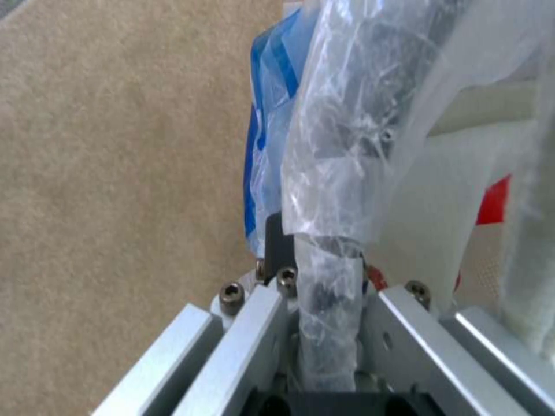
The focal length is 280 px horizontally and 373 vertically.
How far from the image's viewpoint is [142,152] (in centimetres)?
40.8

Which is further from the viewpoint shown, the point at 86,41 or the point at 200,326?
the point at 86,41

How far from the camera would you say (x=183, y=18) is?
485 mm

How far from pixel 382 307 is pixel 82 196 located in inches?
15.90

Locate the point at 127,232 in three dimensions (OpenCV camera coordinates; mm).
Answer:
(-199, 23, 376)

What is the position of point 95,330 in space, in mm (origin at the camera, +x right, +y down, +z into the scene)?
(-219, 110, 339)

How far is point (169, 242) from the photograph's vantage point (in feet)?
1.28

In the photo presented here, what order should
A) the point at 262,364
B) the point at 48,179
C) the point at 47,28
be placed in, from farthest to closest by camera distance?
1. the point at 47,28
2. the point at 48,179
3. the point at 262,364

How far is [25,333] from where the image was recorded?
318 millimetres

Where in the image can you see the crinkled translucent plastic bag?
[347,174]

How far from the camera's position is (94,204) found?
37.1 cm

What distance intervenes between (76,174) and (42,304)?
4.99 inches

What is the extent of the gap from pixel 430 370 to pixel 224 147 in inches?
16.27

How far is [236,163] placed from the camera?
0.45 metres

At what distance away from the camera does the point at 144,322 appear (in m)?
0.36

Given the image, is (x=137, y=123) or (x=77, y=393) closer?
(x=77, y=393)

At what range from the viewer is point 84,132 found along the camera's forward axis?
38.9 centimetres
